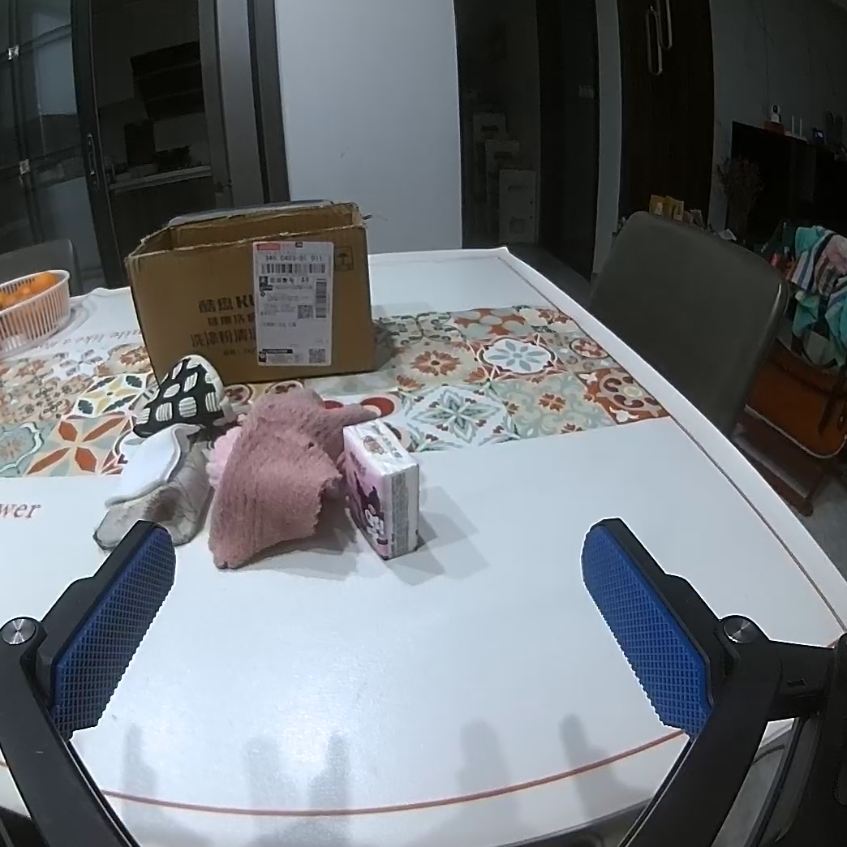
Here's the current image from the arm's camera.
**Question:** Which is wider when you consider the real objects, the open cardboard box at 252,303 or the pink tissue pack?
(a) the open cardboard box
(b) the pink tissue pack
**Answer:** a

**Question:** To sit in the horizontal centre of the image, should the pink knitted cloth at 281,472 move right or left?
(a) right
(b) left
**Answer:** a

**Question:** Horizontally in the photo, is the path from the black-and-white patterned pouch to the pink tissue pack to the right or to the left?
(a) right
(b) left
**Answer:** a

**Question:** To reach the black-and-white patterned pouch, which is stationary, would the pink tissue pack move closer to the camera or farther from the camera?
(a) farther
(b) closer
**Answer:** a

